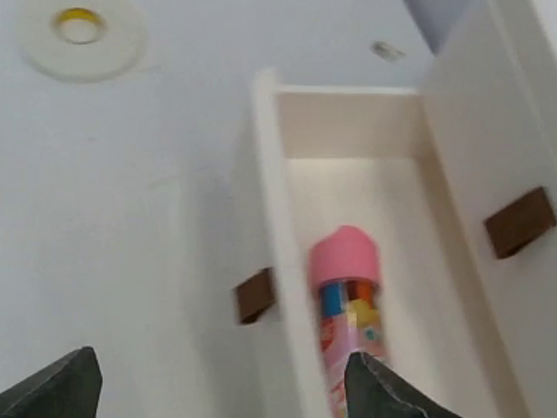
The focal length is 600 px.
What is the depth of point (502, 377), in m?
0.371
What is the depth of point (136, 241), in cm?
45.8
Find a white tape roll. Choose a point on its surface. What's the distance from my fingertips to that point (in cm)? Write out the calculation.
Where the fingertips would meet: pixel (221, 367), depth ≈ 14.9 cm
White tape roll: pixel (81, 31), depth ≈ 52.2 cm
Ahead = object depth - fingertip depth = 52.2 - 14.9 = 37.3 cm
Right of the fingertips ≈ -13.8 cm
Down from the fingertips ≈ -25.2 cm
Total distance = √(ahead² + right² + down²) = √(37.3² + (-13.8)² + (-25.2)²) = 47.1 cm
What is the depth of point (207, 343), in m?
0.437
